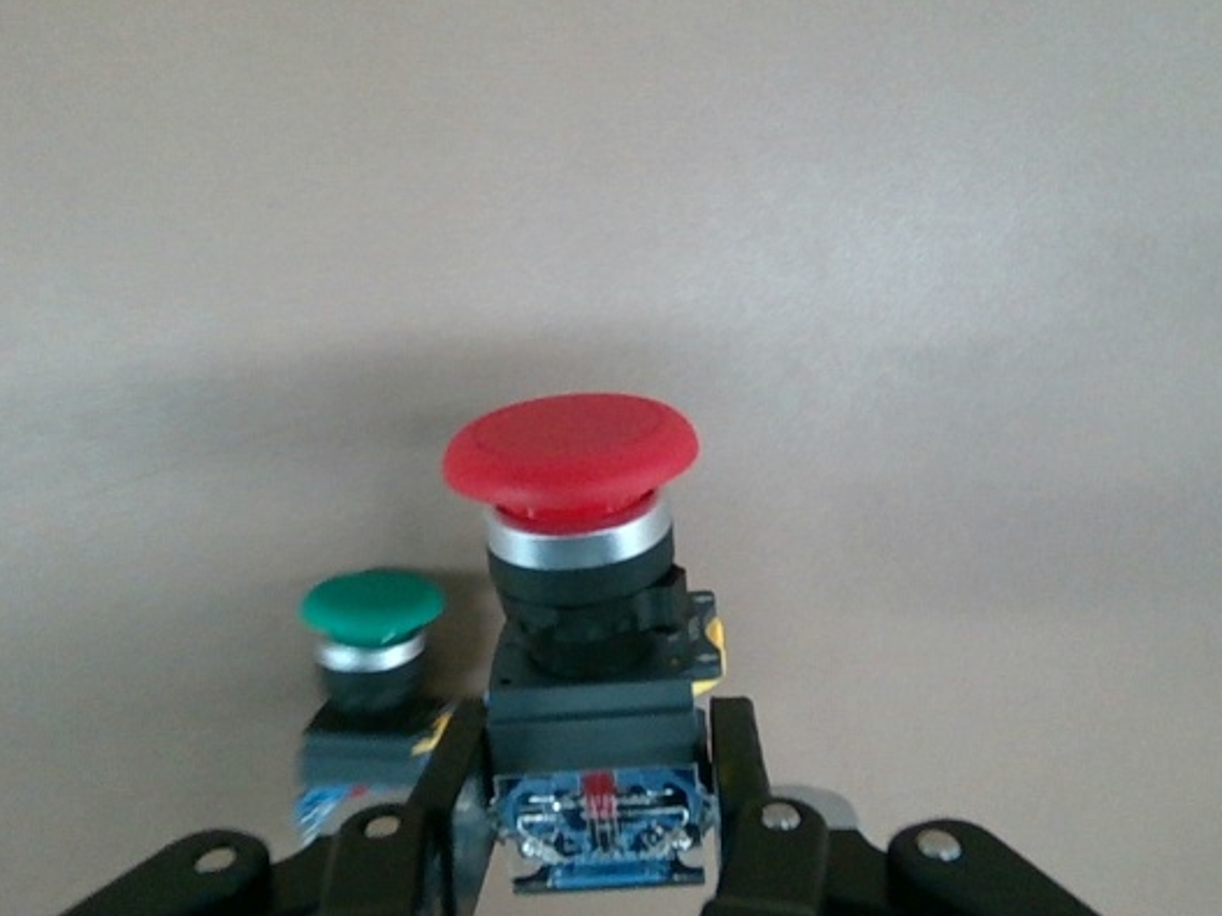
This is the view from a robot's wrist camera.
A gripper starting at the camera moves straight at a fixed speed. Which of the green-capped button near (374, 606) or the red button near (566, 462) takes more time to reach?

The green-capped button

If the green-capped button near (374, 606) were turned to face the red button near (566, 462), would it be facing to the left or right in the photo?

Right

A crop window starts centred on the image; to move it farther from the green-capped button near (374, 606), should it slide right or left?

Right

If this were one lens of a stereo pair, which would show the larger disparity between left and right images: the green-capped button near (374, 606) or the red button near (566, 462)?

The red button

